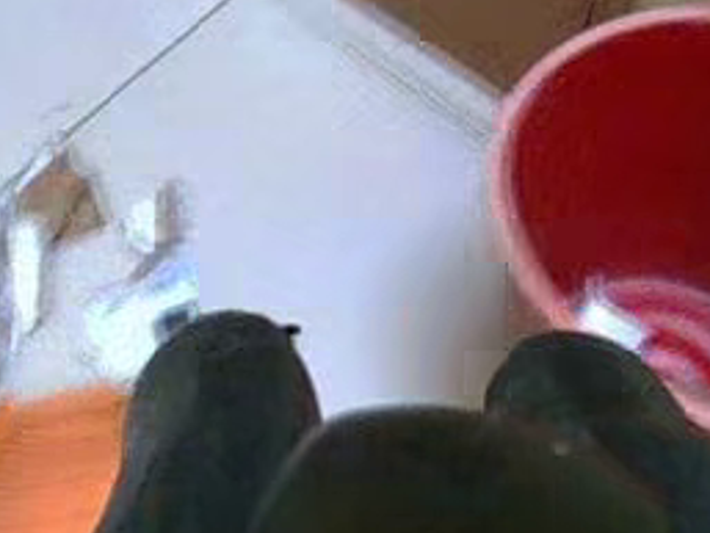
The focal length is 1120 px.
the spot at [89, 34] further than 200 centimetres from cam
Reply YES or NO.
NO
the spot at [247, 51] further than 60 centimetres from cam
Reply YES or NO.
YES
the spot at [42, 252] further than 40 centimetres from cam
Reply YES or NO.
YES
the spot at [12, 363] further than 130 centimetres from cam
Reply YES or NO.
NO
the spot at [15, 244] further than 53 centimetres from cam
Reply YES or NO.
YES
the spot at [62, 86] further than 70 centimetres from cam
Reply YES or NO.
YES
